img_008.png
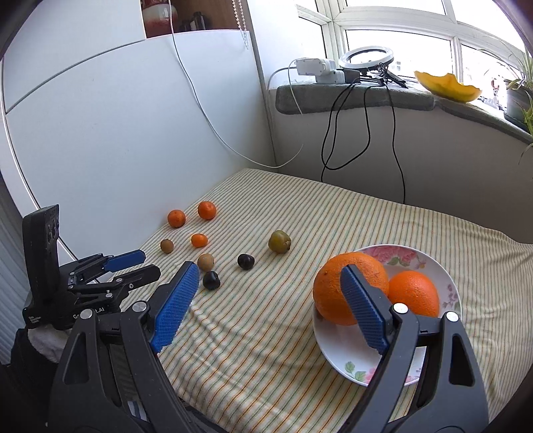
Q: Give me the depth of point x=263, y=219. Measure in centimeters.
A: 37.2
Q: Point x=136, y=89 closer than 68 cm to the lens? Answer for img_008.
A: Yes.
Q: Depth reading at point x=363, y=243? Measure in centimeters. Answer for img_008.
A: 28.2
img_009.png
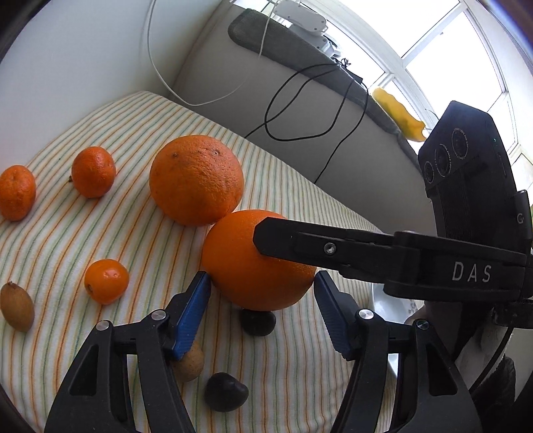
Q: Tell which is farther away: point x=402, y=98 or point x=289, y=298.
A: point x=402, y=98
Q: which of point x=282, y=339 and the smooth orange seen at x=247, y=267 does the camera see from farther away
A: point x=282, y=339
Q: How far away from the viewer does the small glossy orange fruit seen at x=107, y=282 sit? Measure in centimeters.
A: 8.0
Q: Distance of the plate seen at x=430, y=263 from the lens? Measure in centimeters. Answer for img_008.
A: 19.3
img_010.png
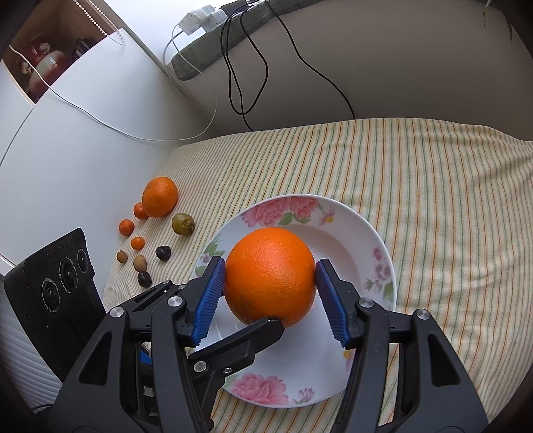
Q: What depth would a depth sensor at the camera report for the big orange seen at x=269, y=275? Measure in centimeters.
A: 10.8
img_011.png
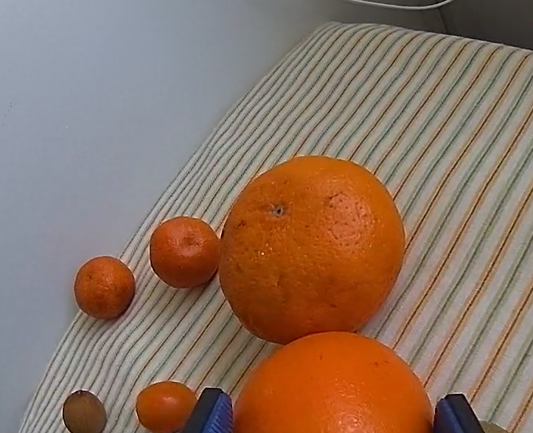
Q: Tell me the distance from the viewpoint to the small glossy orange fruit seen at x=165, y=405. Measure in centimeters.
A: 18.3
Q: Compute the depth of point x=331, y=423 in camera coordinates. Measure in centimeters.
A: 10.0
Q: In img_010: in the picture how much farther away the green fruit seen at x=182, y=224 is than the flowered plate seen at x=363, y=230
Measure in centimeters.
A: 12.8
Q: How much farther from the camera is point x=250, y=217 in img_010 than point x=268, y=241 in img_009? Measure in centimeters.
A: 10.1
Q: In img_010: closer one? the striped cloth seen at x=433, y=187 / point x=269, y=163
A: striped cloth seen at x=433, y=187
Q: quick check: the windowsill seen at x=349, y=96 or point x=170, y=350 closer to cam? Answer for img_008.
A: point x=170, y=350
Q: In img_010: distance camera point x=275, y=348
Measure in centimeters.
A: 13.9
